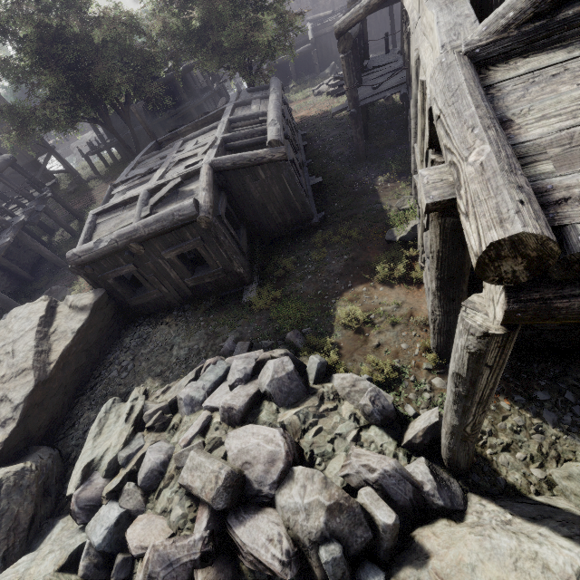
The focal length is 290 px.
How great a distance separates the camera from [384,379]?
583 centimetres

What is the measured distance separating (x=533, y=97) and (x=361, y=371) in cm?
499

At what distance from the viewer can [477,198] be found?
1911 millimetres

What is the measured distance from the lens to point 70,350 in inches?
316

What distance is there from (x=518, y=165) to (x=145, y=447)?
694 centimetres

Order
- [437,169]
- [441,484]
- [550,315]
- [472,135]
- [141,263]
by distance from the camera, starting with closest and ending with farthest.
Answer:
[550,315] → [472,135] → [437,169] → [441,484] → [141,263]

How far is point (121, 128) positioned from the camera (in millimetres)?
26250

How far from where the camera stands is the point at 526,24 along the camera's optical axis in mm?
2576

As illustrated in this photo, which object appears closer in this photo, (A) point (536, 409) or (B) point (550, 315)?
(B) point (550, 315)

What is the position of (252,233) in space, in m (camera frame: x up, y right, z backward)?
(2.07, -1.37, -10.58)

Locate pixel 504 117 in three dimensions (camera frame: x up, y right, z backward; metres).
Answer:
(1.41, 1.75, -2.37)

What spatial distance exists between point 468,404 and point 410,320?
3600 millimetres

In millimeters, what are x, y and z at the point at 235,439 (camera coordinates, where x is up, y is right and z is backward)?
(-2528, -930, -4918)

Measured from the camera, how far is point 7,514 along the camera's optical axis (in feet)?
17.4

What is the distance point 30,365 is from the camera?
281 inches

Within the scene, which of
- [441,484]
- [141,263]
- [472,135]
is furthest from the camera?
[141,263]

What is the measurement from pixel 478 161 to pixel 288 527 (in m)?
4.65

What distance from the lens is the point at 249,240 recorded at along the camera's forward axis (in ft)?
33.9

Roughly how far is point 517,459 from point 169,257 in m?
8.85

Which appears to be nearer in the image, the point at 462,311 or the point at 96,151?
the point at 462,311

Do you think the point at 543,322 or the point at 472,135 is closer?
the point at 543,322

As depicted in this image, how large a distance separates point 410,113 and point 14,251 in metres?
21.2

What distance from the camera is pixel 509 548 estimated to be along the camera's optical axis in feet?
10.5
